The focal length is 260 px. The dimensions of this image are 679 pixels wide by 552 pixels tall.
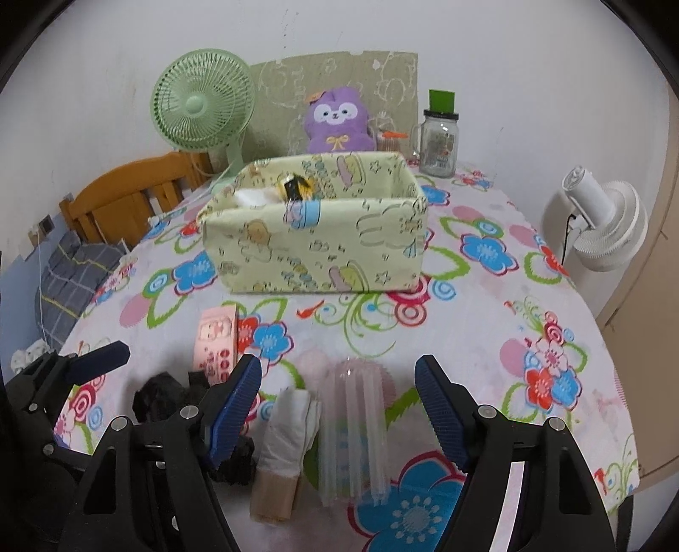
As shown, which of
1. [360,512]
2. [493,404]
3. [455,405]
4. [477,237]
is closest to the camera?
[455,405]

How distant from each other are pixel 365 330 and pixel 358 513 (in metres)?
0.147

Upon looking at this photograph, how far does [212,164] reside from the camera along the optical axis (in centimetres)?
62.6

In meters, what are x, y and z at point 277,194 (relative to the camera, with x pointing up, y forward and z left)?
(0.113, 0.287, 0.070)

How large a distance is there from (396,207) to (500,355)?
0.151m

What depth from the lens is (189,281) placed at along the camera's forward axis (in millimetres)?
292

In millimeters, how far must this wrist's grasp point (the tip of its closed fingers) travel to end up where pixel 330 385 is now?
67

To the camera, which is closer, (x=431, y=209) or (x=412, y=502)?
(x=412, y=502)

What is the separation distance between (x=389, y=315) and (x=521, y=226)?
0.293 m

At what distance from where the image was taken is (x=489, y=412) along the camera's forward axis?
0.069 meters

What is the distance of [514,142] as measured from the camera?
1.586 ft

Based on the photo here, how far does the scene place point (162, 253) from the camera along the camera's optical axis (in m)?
0.351

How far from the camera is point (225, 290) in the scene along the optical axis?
0.273m

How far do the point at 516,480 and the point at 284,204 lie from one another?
0.873 ft

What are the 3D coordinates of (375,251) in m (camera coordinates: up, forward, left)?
(0.032, 0.209, -0.030)

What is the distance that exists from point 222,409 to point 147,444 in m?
0.031

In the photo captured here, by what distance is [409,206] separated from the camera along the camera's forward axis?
0.182m

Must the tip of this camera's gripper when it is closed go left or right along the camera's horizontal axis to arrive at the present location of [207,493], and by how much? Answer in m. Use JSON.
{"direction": "left", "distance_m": 0.034}

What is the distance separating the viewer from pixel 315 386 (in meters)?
0.187

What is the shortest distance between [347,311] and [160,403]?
0.583 feet

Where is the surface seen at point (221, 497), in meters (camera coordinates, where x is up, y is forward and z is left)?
(-0.142, 0.123, 0.080)

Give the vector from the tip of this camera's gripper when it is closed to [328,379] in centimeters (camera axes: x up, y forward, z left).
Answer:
(-3.1, 6.1, 0.8)

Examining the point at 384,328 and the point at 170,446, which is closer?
the point at 170,446

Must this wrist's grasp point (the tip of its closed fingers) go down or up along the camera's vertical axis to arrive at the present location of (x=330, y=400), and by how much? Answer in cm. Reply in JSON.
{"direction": "down", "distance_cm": 4.3}

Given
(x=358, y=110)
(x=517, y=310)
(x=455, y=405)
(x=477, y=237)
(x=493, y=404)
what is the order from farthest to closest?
(x=358, y=110) → (x=477, y=237) → (x=517, y=310) → (x=493, y=404) → (x=455, y=405)

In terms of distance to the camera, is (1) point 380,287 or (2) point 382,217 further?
(1) point 380,287

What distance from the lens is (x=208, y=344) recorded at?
20.9 centimetres
